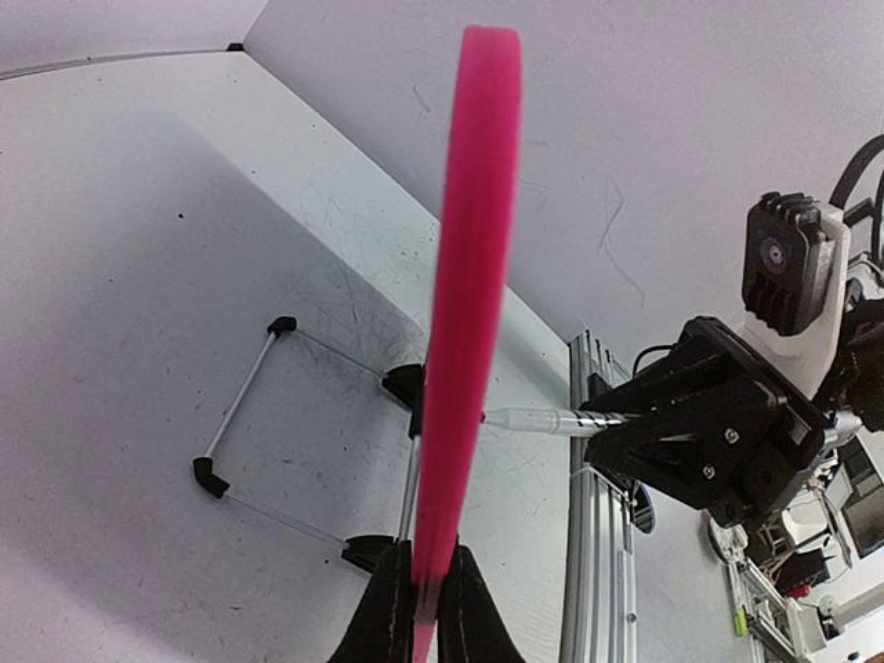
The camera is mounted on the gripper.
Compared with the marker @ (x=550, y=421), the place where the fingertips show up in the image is lower.
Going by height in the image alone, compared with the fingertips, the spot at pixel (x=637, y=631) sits lower.
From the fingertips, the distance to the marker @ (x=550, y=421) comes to 85 mm.
